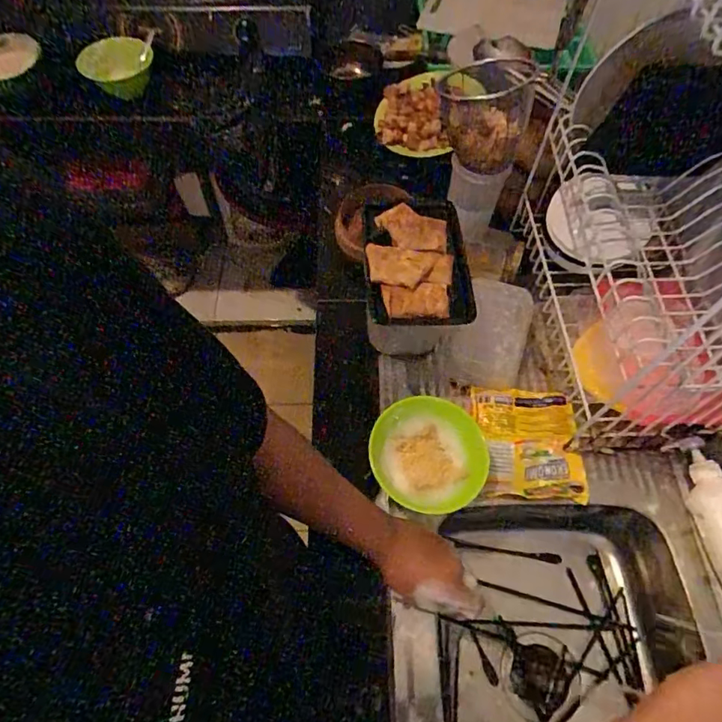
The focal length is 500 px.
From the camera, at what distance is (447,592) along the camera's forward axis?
0.58 metres

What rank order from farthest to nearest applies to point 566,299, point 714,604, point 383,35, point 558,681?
point 383,35
point 566,299
point 558,681
point 714,604

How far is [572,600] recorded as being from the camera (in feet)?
2.44

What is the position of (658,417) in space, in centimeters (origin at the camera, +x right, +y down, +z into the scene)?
(38.6, 7.3, 64.5)

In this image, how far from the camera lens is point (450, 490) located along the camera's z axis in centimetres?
64.6

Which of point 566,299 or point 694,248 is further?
point 566,299

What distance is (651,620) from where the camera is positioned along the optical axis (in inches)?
28.22

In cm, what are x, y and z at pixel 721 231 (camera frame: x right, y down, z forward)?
(46.1, -16.6, 63.6)

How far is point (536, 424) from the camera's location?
72.6 cm

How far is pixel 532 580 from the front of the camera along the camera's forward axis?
0.76 meters

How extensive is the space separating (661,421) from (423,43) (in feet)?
3.48

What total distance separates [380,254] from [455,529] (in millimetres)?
444

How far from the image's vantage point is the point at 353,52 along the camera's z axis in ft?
3.87

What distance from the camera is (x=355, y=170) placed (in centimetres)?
106.4

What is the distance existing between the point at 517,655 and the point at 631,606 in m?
0.19

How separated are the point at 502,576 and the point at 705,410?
36.9cm

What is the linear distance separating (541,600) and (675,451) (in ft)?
0.95

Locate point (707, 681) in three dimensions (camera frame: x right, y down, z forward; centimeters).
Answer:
(27.5, 25.5, 39.5)

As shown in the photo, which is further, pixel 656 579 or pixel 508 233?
pixel 508 233

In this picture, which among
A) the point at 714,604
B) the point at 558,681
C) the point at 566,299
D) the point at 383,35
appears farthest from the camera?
the point at 383,35

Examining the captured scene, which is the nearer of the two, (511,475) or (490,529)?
(511,475)

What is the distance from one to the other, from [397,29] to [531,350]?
3.024 ft

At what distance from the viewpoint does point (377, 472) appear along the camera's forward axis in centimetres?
62.3
